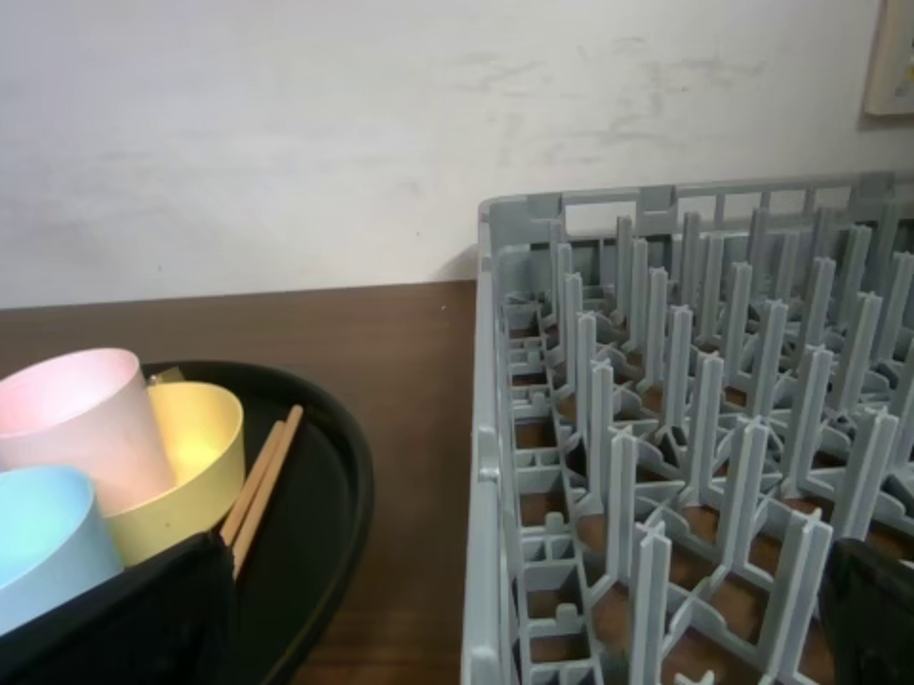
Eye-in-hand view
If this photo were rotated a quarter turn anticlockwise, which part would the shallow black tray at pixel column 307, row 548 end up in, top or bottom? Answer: bottom
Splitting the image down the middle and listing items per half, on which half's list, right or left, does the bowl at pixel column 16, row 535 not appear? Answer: right
